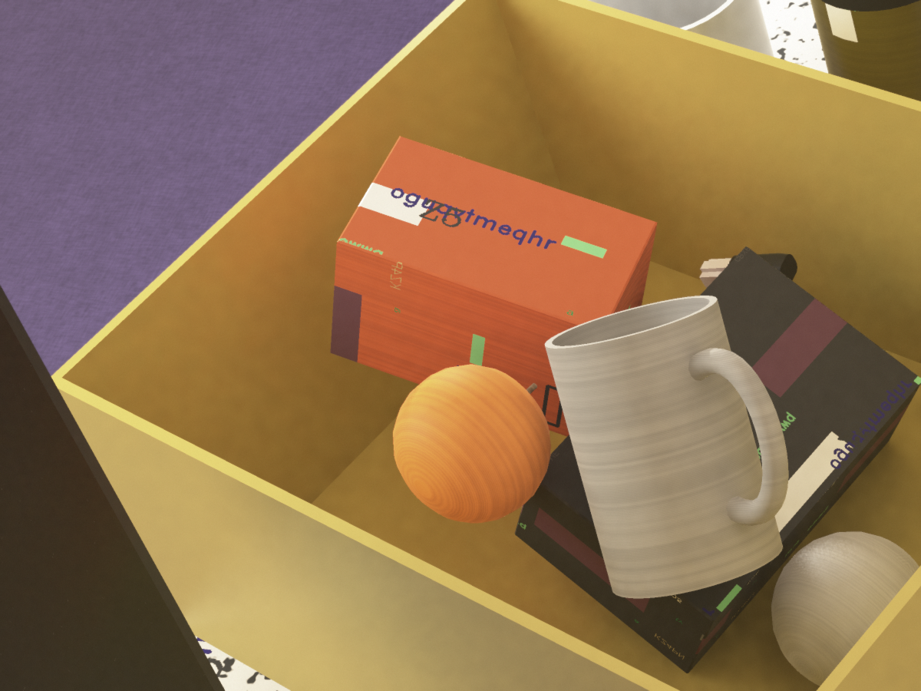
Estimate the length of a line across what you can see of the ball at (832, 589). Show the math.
Physical size ≈ 6.1 cm
Opposite edges: (781, 651), (877, 536)
Size in the image = √((877 - 781)² + (651 - 536)²) = 150 px
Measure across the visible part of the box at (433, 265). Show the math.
Physical size ≈ 11.3 cm
Opposite edges: (341, 233), (588, 321)
Size in the image = √((588 - 341)² + (321 - 233)²) = 262 px
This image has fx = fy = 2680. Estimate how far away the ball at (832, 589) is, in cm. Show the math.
Distance = focal length × physical size / size in the image = 2680 × 6.1 / 150 = 109.0 cm
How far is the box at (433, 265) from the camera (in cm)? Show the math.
Distance = focal length × physical size / size in the image = 2680 × 11.3 / 262 = 115.6 cm
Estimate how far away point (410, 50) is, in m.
1.249
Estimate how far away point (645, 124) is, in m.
1.266
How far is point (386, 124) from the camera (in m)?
1.252
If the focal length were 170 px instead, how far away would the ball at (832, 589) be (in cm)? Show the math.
Distance = focal length × physical size / size in the image = 170 × 6.1 / 150 = 6.9 cm
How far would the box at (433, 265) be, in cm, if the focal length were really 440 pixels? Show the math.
Distance = focal length × physical size / size in the image = 440 × 11.3 / 262 = 19.0 cm
